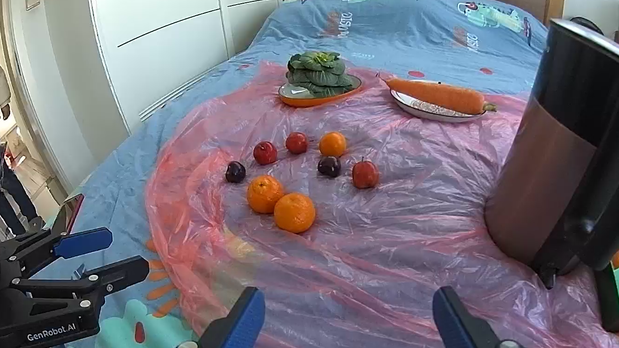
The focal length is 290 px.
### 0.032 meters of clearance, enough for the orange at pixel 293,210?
no

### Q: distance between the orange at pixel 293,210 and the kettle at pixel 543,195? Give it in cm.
24.9

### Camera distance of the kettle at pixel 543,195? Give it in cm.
21.5

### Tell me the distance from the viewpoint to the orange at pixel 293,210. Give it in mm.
297

